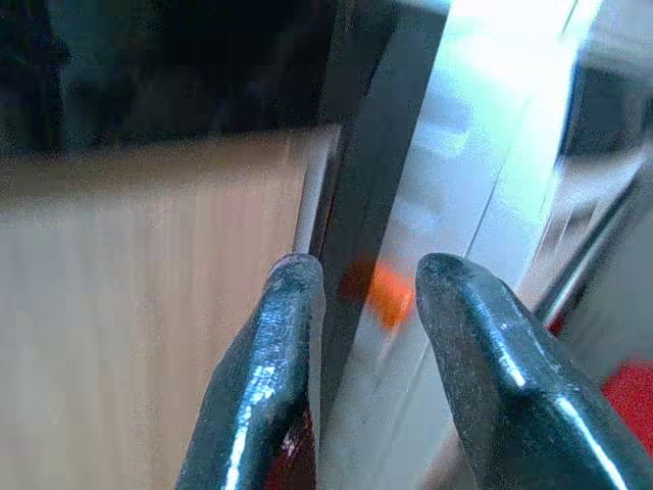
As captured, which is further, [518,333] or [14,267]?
[14,267]

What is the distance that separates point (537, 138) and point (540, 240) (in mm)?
93

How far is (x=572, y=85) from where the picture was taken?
1.051 feet

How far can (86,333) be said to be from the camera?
0.241 meters

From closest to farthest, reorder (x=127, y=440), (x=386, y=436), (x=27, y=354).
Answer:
(x=27, y=354) → (x=127, y=440) → (x=386, y=436)

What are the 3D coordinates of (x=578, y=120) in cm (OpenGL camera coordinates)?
(20.7, 9.9, -33.0)

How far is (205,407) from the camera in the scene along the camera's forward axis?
6.0cm

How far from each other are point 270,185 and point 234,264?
66 millimetres

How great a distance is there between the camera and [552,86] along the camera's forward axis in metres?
0.330

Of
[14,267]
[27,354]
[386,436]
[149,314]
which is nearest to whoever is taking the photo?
[14,267]

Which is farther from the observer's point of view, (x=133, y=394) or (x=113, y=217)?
(x=133, y=394)

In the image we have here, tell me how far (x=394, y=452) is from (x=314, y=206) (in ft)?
1.332

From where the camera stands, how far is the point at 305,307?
2.77 inches

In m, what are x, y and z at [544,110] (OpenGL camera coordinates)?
(0.184, 0.109, -0.338)

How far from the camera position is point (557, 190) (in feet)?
1.152

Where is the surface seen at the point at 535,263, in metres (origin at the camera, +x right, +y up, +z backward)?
(0.204, -0.023, -0.393)

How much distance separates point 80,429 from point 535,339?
317mm

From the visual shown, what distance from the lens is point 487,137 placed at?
371mm

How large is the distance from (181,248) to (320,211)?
11.6cm

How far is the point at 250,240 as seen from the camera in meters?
0.291

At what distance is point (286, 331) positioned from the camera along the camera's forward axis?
0.065 metres

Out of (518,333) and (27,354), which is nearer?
(518,333)

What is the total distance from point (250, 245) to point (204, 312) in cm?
6.2
